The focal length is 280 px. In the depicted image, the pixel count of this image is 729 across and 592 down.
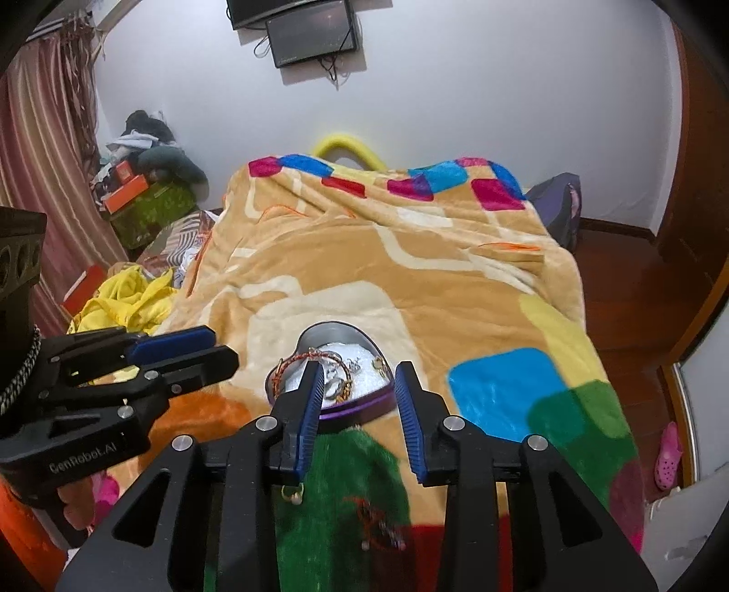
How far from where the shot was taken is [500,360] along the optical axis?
22.4cm

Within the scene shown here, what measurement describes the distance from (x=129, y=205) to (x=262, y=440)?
174.3 centimetres

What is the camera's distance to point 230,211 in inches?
24.33

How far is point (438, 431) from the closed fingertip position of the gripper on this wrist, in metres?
0.059

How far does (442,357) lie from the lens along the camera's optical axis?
242 mm

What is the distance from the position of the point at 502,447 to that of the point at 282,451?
64 mm

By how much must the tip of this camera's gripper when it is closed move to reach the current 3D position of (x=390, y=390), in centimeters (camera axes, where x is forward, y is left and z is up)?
(7.1, -2.5, -2.9)

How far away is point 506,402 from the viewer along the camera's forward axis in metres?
0.193

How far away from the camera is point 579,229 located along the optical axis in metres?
1.261

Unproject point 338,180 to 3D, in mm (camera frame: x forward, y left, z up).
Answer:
(658, 41, 301)

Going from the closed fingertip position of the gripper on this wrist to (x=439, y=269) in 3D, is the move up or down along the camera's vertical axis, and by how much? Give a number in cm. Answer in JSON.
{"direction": "up", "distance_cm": 7.4}

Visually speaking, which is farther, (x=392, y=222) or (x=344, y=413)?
(x=392, y=222)

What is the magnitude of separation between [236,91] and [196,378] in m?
1.604

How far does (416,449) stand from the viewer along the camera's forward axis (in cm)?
7.4

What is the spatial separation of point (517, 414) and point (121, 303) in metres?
0.775

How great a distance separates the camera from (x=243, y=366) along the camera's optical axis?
26.8 centimetres

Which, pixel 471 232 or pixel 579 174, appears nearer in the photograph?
pixel 471 232

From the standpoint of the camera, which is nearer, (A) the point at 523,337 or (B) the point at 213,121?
(A) the point at 523,337

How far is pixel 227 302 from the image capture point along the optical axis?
33.5cm

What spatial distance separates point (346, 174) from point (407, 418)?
72.2 cm

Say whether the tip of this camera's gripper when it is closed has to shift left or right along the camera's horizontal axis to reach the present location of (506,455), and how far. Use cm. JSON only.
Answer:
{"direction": "right", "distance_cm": 4.2}

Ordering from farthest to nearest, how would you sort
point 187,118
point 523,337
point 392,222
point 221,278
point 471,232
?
1. point 187,118
2. point 392,222
3. point 471,232
4. point 221,278
5. point 523,337

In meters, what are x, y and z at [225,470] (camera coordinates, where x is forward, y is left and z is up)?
(0.061, 0.035, -0.046)

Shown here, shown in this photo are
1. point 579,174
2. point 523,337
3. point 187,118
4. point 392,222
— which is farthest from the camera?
point 187,118

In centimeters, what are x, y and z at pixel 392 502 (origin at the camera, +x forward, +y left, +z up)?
(15.3, -2.5, -13.5)

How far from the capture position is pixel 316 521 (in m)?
0.150

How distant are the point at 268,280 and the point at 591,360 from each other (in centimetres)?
39.6
